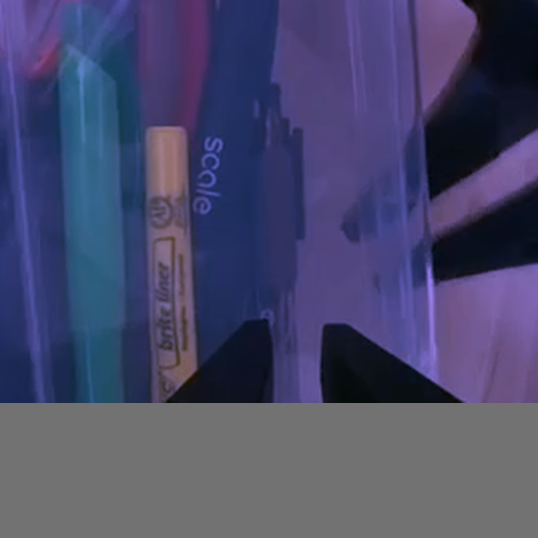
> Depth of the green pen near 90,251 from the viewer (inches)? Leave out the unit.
5.8
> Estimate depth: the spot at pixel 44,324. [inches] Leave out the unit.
5.5
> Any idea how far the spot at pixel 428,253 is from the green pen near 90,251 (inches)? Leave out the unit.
3.4
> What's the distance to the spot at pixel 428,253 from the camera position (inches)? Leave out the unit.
6.7
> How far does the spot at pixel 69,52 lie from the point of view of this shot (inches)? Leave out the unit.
5.8
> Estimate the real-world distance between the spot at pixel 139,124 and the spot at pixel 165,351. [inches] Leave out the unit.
2.2
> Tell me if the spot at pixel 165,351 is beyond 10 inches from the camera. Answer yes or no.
No.
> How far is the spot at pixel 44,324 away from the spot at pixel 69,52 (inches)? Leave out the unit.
2.4
